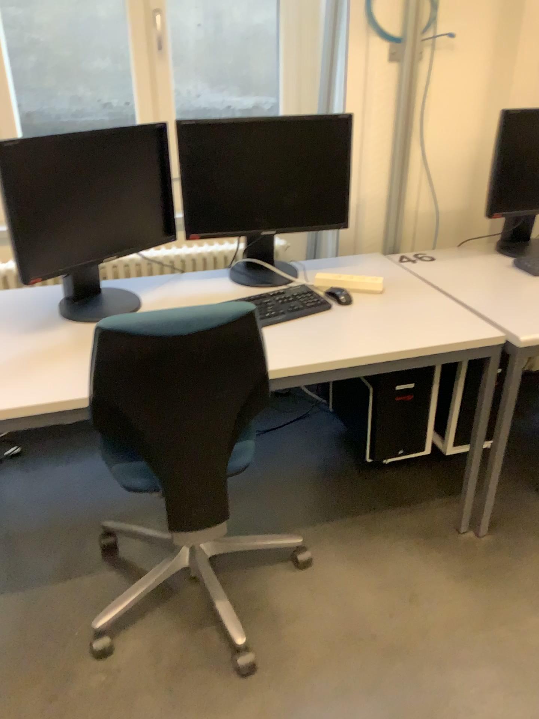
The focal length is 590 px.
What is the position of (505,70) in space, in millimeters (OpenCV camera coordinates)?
(895, -1062, 2244)

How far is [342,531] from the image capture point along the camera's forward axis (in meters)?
1.99

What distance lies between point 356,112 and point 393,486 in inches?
54.5

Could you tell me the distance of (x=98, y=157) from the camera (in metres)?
1.64

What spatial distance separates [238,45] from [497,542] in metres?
3.65

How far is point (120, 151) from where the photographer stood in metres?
1.70

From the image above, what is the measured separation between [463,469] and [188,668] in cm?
124

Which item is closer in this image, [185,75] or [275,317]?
[275,317]

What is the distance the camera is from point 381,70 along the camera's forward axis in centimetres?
211

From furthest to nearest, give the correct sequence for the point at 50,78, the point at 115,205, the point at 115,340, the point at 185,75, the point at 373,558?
the point at 185,75
the point at 50,78
the point at 373,558
the point at 115,205
the point at 115,340

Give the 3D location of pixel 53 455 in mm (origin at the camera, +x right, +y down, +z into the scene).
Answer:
(-861, 414, 2379)

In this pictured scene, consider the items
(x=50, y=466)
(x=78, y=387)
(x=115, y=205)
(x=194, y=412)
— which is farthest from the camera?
(x=50, y=466)

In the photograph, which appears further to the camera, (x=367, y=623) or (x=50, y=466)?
(x=50, y=466)

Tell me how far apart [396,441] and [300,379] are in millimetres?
659

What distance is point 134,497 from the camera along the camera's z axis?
214cm

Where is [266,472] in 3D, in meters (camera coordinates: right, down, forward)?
(-0.01, 0.46, 2.27)

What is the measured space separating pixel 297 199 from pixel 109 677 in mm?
1502

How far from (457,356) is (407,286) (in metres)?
0.40

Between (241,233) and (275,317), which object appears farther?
(241,233)

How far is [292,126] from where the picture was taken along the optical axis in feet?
6.13

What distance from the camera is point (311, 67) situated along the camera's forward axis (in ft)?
8.38

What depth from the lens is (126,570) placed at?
6.08 feet

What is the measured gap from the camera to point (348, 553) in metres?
1.90
